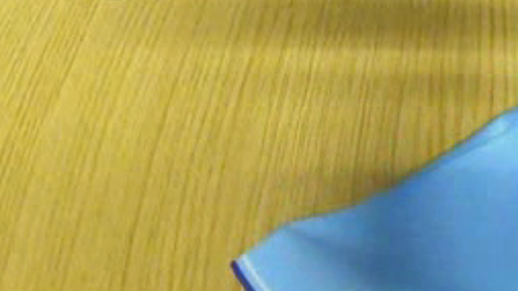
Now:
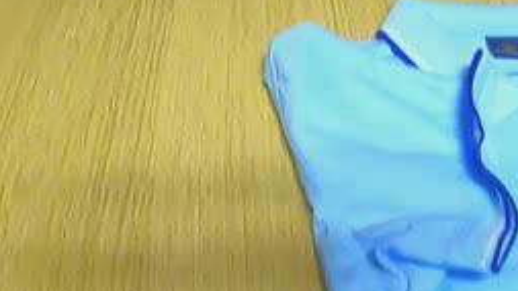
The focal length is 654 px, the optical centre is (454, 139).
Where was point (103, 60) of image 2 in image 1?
out of view
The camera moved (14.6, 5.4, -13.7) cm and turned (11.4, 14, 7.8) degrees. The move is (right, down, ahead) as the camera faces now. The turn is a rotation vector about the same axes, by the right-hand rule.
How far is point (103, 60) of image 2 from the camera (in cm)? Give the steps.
Match in image 1: out of view, so can't triangulate
Estimated depth ≈ 38.5 cm
